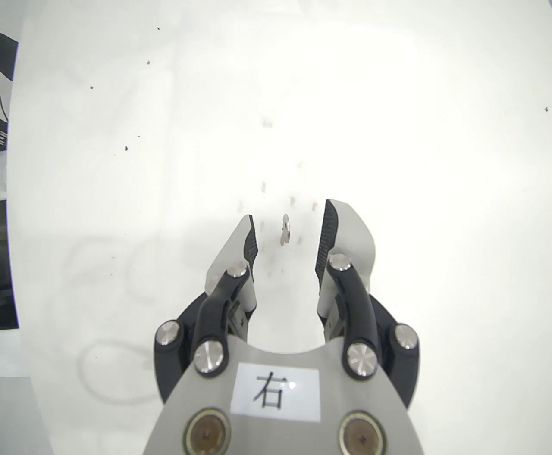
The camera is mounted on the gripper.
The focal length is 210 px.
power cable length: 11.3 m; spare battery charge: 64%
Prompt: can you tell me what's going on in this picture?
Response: a robot gripper with open jaws is over a white surface, with a tiny shiny object between its jaws and a few dark specks scattered around.

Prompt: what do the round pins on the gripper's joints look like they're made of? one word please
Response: metal

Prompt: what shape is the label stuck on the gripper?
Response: it's a rectangle.

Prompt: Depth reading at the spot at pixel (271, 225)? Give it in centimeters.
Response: ~15.5 cm

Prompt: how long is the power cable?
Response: 11.3 m

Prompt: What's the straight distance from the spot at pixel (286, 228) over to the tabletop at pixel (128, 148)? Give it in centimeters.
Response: ~14.1 cm

